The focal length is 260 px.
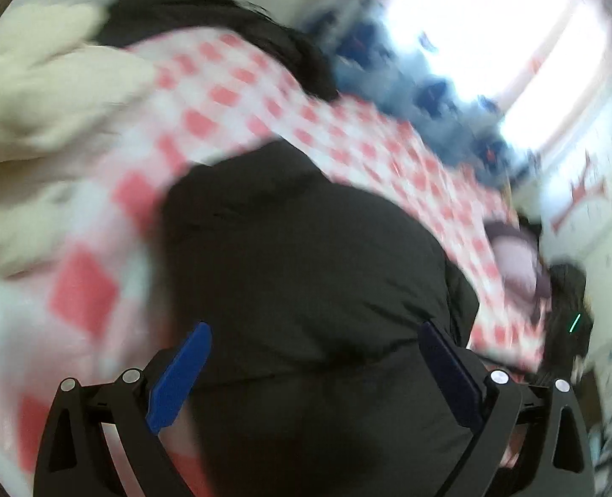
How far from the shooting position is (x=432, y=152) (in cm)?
114.6

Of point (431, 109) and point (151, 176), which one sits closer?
point (151, 176)

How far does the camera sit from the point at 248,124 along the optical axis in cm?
46.3

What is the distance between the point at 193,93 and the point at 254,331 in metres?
0.440

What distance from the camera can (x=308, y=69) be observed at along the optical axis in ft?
2.331

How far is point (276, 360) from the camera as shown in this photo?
0.413 feet

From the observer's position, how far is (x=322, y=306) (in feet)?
0.467

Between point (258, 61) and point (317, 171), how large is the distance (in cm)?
54.3

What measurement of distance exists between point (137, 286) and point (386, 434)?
219 mm

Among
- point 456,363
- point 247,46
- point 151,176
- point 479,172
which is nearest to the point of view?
point 456,363

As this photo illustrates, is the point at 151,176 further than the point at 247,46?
No

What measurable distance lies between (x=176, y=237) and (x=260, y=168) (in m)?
0.089

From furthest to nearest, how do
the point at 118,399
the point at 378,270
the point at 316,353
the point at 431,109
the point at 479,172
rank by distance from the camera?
the point at 479,172 → the point at 431,109 → the point at 378,270 → the point at 316,353 → the point at 118,399

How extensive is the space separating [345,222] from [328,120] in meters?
0.645

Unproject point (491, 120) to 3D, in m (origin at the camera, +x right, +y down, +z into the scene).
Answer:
(0.920, -0.643, 0.943)

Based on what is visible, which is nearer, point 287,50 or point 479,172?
point 287,50

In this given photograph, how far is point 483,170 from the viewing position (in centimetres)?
118.9

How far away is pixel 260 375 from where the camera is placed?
122 millimetres

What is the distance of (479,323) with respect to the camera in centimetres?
49.8

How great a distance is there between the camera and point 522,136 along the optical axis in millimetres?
968

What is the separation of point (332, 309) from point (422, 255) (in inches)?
3.20

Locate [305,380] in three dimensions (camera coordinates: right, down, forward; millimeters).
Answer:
(0, 67, 121)

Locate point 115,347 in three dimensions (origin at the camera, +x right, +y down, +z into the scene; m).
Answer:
(-0.146, 0.076, 0.150)
